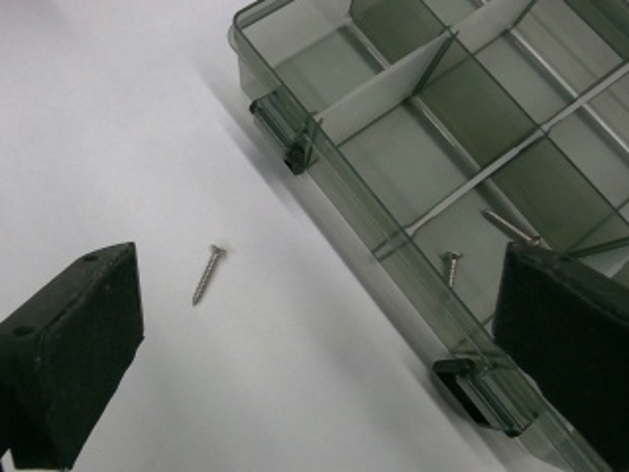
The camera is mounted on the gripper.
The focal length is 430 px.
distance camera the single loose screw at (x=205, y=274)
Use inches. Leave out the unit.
6.4
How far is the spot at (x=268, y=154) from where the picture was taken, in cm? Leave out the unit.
18.1
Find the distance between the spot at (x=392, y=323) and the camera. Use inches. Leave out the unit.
6.7
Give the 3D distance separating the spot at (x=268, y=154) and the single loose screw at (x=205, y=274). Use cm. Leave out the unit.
5.7
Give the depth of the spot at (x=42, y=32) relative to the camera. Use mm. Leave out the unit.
180
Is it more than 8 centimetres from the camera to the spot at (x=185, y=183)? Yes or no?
Yes.
